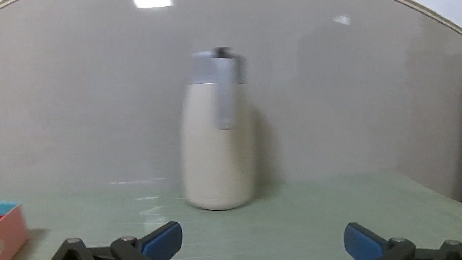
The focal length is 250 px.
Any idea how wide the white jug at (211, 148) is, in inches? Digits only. 4.9
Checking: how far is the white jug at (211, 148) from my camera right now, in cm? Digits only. 38.5
